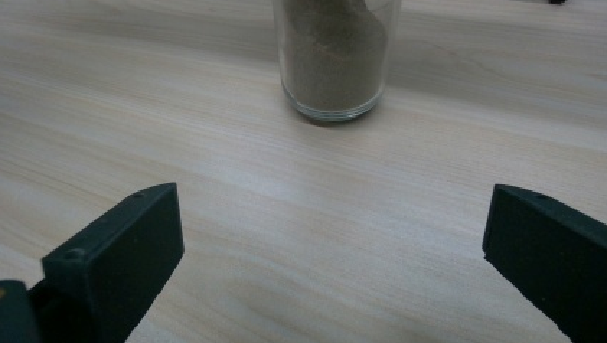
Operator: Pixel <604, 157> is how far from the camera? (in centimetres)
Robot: 14.5cm.
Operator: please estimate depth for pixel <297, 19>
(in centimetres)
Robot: 13.1cm.
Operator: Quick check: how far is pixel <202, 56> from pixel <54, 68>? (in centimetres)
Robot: 10.5cm.
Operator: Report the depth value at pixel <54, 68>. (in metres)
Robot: 0.216m.
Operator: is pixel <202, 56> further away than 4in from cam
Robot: Yes.
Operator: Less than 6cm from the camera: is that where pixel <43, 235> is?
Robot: No.
